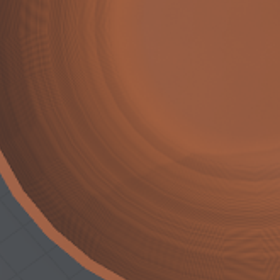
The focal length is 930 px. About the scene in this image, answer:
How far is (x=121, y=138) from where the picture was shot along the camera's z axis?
0.929 feet

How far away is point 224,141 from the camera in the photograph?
29.0 centimetres

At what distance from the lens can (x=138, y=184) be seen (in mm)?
283

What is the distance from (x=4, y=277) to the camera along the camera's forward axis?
30.2 centimetres
